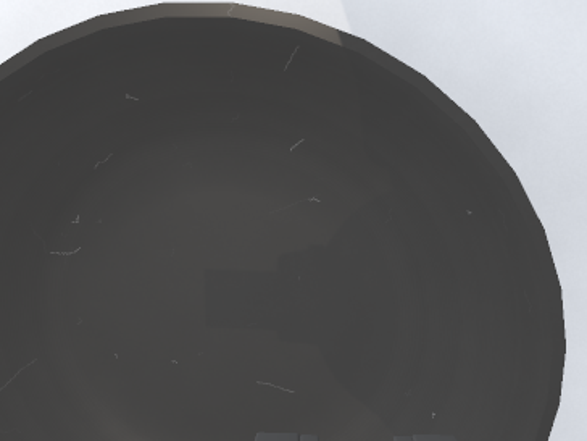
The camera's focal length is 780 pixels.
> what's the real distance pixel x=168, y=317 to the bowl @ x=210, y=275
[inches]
0.7
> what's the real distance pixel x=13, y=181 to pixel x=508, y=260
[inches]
5.0
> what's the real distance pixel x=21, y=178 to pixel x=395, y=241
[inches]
3.9
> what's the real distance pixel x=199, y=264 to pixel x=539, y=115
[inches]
3.8
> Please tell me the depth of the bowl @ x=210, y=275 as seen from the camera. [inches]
8.5
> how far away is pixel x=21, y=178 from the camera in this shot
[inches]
8.0
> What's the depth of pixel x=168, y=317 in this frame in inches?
8.7
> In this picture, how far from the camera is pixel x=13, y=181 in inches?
7.9
